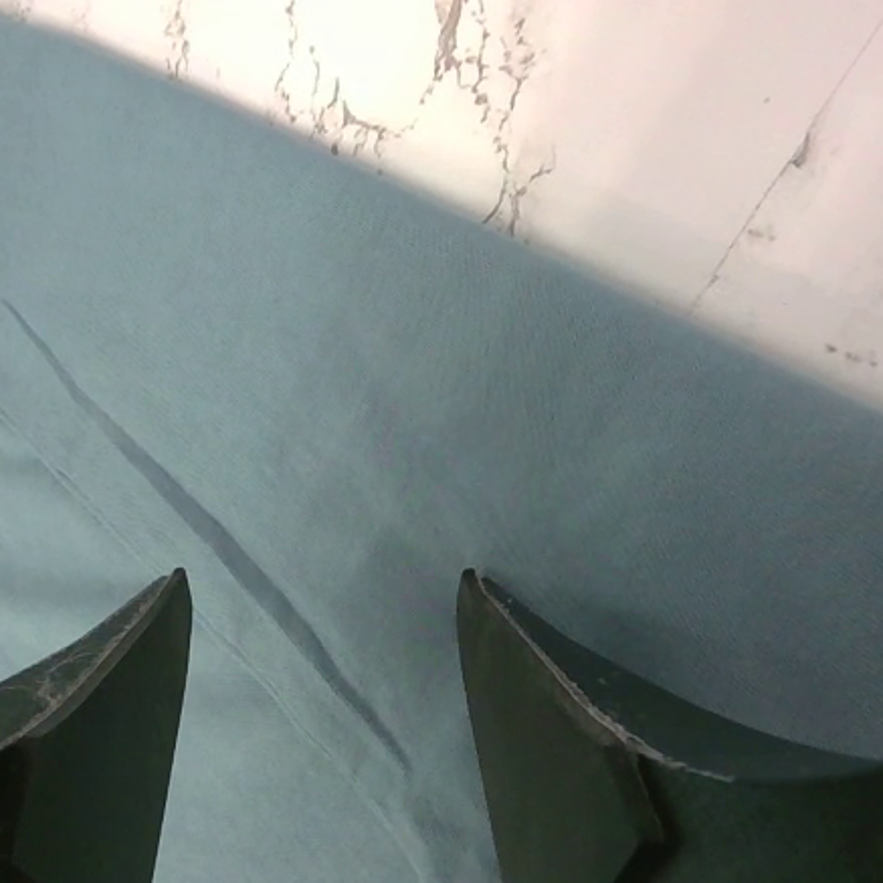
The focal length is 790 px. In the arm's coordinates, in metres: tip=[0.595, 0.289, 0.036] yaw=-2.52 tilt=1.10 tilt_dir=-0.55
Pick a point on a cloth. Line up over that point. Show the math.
Cloth: pixel (259, 372)
Going straight down, the gripper lands at: (392, 592)
Gap right in the image ≈ -0.037 m
Gap up in the image ≈ 0.053 m
Image right, in the arm's axes = (cos(yaw), sin(yaw)) = (cos(-2.52), sin(-2.52)) = (-0.813, -0.582)
Image up, in the arm's axes = (-sin(yaw), cos(yaw)) = (0.582, -0.813)
Move = gap right * image right + gap up * image up = -0.037 * (-0.813, -0.582) + 0.053 * (0.582, -0.813) = (0.061, -0.022) m
Target = tip + move = (0.595, 0.289) + (0.061, -0.022) = (0.656, 0.267) m
Distance to move = sqrt(0.061^2 + (-0.022)^2) = 0.065 m
Already lined up (within 0.02 m)? 0.065 >= 0.02, so no
